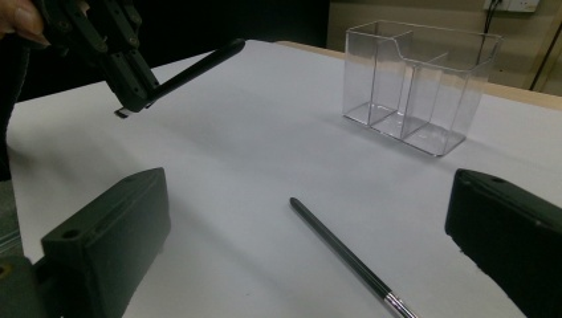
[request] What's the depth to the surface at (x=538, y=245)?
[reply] 6.3 cm
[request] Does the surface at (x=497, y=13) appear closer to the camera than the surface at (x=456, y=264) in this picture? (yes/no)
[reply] no
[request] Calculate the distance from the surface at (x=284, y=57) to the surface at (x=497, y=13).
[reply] 109.9 cm
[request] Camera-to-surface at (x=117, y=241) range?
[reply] 6.3 cm
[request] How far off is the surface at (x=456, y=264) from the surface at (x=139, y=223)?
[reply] 19.3 cm
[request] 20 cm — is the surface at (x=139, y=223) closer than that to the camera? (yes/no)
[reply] yes
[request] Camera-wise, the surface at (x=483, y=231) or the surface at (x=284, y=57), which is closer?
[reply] the surface at (x=483, y=231)
